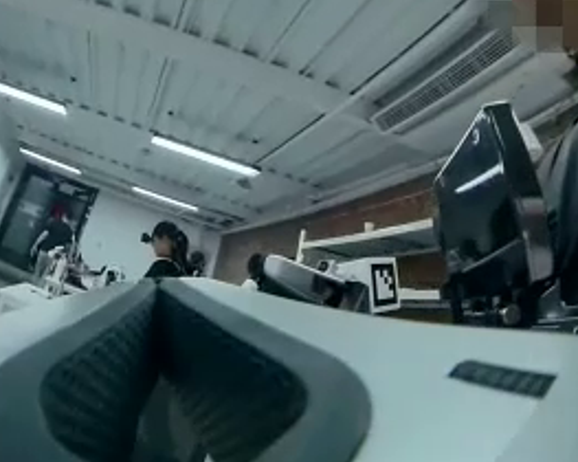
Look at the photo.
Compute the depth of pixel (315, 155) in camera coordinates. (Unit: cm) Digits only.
388.5
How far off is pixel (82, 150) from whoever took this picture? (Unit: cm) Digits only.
401.2
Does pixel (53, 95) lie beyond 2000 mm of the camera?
Yes
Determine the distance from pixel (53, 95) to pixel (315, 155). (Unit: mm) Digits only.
3313
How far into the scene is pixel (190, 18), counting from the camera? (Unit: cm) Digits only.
190.3
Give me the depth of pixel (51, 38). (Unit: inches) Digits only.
81.3
